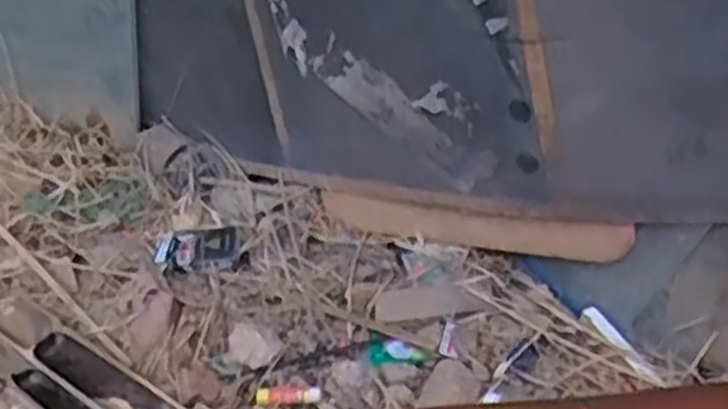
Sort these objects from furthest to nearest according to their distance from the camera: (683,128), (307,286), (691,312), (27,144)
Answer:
(27,144) > (307,286) > (691,312) > (683,128)

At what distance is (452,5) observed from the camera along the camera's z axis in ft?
3.028

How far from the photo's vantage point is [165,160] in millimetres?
1375

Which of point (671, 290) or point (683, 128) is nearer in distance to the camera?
point (683, 128)

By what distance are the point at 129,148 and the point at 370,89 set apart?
21.23 inches

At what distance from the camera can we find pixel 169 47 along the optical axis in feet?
4.425

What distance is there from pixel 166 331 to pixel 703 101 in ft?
2.247

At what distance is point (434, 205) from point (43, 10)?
775 millimetres

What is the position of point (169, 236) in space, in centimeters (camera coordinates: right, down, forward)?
(-26.4, 4.3, 122.9)

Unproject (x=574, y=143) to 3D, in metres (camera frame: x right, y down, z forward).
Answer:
(0.220, -0.064, 0.923)

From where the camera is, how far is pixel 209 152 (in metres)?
1.372

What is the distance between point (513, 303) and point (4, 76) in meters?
1.026

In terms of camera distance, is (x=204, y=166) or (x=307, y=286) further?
(x=204, y=166)

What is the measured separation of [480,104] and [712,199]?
26.2 cm

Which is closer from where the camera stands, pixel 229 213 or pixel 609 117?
pixel 609 117

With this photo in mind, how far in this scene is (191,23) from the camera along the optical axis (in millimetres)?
1294

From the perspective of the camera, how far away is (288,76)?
3.855ft

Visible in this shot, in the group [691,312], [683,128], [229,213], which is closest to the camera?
[683,128]

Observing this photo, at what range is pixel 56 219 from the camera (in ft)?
4.350

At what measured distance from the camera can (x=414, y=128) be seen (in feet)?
3.431

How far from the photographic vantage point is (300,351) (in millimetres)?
1074

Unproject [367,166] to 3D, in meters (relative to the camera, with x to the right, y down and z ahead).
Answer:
(0.005, -0.049, 1.151)

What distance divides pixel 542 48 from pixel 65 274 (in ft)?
2.397
